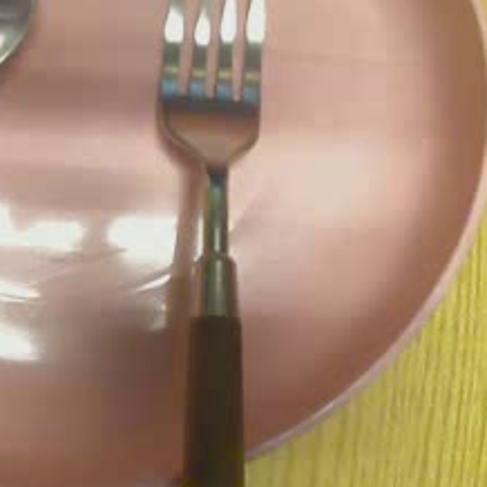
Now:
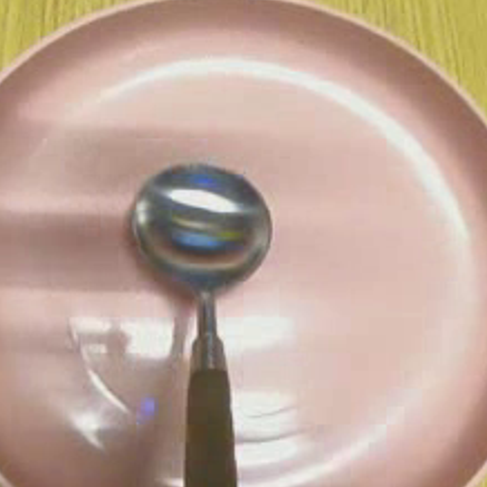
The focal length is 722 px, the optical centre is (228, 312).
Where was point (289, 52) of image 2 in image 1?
out of view
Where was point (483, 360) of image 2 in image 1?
[401, 220]
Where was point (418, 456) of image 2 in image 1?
[292, 343]
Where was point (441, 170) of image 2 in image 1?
out of view
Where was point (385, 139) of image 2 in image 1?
out of view
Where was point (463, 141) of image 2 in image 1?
out of view
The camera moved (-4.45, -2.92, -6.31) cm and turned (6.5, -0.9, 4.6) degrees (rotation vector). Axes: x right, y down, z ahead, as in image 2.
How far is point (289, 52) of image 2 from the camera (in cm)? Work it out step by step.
In image 1: out of view, so can't triangulate
Depth by eye ≈ 23.4 cm
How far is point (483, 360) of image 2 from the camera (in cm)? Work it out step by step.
In image 1: (401, 220)
Lens distortion: too large to triangulate
Depth by eye ≈ 24.1 cm
